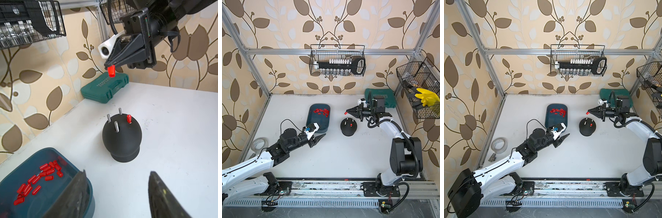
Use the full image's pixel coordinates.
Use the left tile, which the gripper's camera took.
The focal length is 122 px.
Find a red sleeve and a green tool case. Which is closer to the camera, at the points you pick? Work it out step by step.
Red sleeve: pixel (129, 118), depth ≈ 32.2 cm
Green tool case: pixel (103, 89), depth ≈ 63.8 cm
Comparison: 32.2 < 63.8
Closer: red sleeve
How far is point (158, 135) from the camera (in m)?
0.414
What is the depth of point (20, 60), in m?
0.456
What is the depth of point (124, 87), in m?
0.715
